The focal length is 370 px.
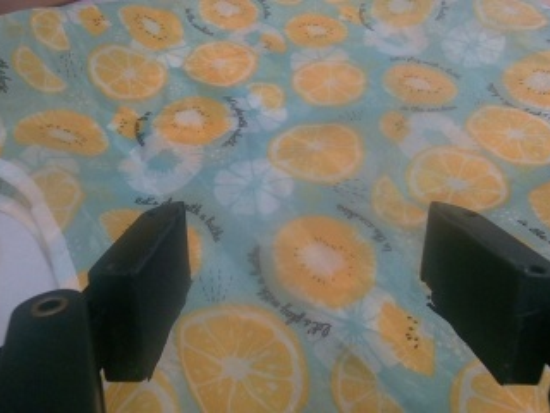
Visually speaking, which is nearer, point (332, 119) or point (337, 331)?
point (337, 331)

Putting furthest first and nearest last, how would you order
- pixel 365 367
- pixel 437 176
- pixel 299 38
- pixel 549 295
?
pixel 299 38 > pixel 437 176 > pixel 365 367 > pixel 549 295

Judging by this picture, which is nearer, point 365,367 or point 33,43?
point 365,367

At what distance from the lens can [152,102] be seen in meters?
0.236

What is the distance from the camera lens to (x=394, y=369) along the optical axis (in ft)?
0.463

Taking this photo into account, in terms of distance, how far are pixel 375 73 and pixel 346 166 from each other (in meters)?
0.091

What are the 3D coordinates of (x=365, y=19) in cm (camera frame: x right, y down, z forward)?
(7.1, -14.7, 29.4)

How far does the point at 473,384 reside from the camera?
13.7 centimetres

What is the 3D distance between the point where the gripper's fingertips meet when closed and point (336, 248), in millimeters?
66

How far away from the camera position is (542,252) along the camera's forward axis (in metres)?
0.161

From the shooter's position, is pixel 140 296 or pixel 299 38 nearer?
pixel 140 296

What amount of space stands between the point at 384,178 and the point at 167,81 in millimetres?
155

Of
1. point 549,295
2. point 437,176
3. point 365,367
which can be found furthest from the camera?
point 437,176

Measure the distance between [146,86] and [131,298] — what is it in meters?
0.209

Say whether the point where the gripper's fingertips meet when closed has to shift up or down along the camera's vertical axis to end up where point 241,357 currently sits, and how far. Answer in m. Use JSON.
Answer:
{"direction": "down", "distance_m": 0.051}

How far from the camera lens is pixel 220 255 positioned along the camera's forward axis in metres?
0.171

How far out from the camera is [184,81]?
0.818 feet

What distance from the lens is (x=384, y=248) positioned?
174mm

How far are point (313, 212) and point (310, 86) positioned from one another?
0.104 m

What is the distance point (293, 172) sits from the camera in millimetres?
201

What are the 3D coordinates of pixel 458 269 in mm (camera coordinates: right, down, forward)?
(42, 14, 86)

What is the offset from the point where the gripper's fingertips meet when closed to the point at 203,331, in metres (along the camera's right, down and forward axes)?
(-0.036, 0.043, 0.035)

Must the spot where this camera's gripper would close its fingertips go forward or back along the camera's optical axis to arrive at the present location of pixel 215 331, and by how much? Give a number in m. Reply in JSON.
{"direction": "forward", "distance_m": 0.035}

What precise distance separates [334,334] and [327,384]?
19mm

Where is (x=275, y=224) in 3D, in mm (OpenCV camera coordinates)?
(0, 9, 181)

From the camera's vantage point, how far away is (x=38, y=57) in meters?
0.230
